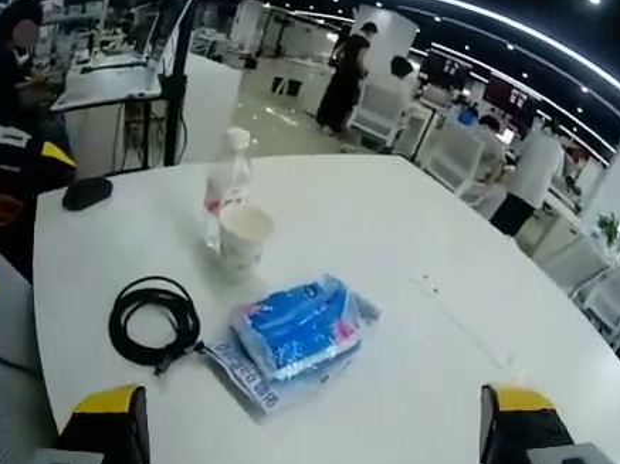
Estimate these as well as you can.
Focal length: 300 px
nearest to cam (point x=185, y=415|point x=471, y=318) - point x=185, y=415
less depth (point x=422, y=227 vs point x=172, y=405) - point x=172, y=405
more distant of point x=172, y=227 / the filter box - no filter box in this image
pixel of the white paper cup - x=244, y=237
